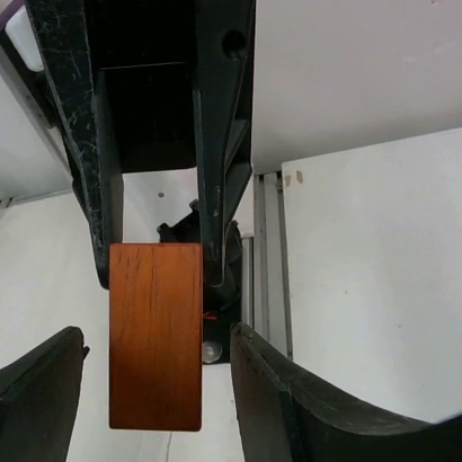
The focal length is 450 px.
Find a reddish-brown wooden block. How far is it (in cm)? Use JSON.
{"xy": [156, 278], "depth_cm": 14.5}
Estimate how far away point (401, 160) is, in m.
0.638
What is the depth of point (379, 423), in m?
0.065
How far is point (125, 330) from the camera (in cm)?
14.4
